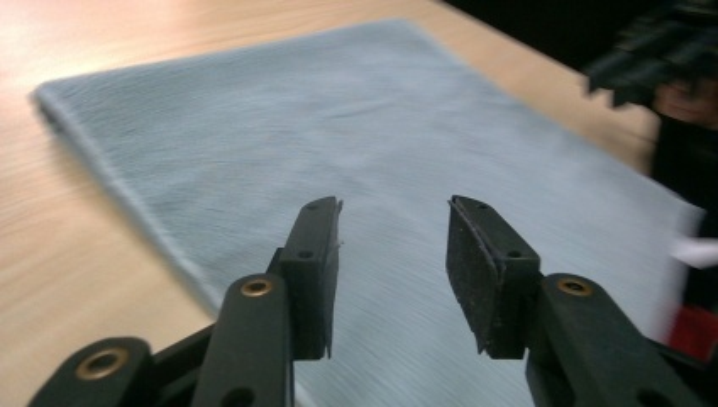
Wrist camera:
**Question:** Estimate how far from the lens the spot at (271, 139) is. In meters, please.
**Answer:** About 0.252 m.

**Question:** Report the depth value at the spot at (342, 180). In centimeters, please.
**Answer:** About 24.4 cm.

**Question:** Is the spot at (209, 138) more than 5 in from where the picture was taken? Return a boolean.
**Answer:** True

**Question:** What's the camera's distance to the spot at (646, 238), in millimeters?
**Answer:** About 289 mm.

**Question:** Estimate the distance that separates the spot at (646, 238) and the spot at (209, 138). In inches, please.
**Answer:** About 13.2 in.

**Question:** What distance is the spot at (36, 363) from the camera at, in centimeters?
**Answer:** About 13.6 cm.

